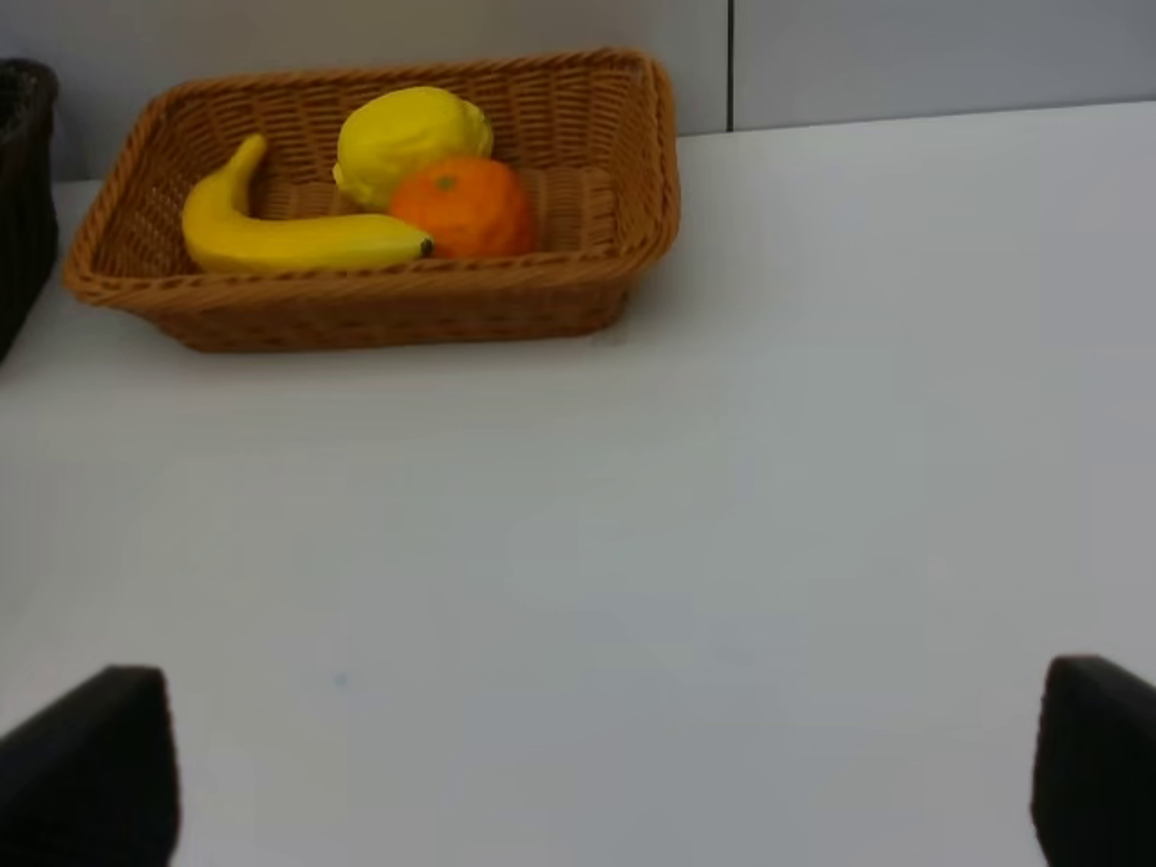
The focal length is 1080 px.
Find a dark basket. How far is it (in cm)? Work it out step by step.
Location: (29, 257)
Edges: (28, 62), (28, 311)
Span in the image = 311 - 62 = 249 px
Actual span: about 13.9 cm
Depth = focal length * actual span / span in the image = 1080 * 13.9 / 249 = 60.3 cm
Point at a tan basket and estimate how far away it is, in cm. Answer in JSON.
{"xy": [584, 121], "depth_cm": 63.3}
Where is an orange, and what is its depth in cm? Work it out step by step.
Location: (472, 203)
Edges: (391, 206), (531, 206)
Span in the image = 531 - 391 = 140 px
Actual span: about 7.0 cm
Depth = focal length * actual span / span in the image = 1080 * 7.0 / 140 = 54.0 cm
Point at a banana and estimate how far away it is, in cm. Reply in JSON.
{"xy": [226, 239], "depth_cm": 55.2}
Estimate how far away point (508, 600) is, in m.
0.456
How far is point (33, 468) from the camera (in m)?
0.540
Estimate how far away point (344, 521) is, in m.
0.496
